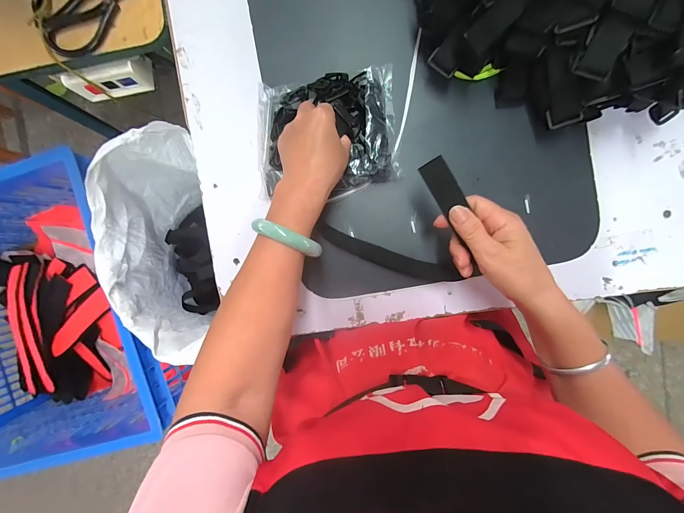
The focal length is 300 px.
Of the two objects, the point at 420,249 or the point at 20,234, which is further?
the point at 20,234

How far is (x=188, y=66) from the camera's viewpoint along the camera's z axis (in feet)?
1.313

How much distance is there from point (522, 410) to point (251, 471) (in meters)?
0.189

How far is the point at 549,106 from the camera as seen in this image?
0.328m

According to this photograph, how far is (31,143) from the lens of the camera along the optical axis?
1.183 m

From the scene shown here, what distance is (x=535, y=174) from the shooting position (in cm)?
37.3

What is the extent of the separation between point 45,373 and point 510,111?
1351 millimetres

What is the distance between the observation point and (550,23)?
0.909 feet

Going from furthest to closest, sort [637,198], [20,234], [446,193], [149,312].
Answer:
[20,234] → [149,312] → [637,198] → [446,193]

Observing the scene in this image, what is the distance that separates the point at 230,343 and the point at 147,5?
0.458 metres

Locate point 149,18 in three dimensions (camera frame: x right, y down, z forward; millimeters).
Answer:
(-253, -312, 395)

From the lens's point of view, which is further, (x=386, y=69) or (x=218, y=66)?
(x=218, y=66)

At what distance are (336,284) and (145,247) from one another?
0.415m

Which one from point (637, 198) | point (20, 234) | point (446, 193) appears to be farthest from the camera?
point (20, 234)

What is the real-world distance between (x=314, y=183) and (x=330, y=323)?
0.629 feet

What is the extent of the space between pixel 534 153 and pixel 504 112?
0.205 ft

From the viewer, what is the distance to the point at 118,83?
0.451 m

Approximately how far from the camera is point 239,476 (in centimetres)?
19.0

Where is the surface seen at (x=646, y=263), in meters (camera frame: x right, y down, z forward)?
(0.366, 0.008, 0.362)

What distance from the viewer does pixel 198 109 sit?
40.5 cm

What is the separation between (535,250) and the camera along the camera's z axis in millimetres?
274

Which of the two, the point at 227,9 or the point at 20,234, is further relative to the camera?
the point at 20,234

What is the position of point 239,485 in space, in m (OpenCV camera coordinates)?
(-0.064, 0.142, 0.187)
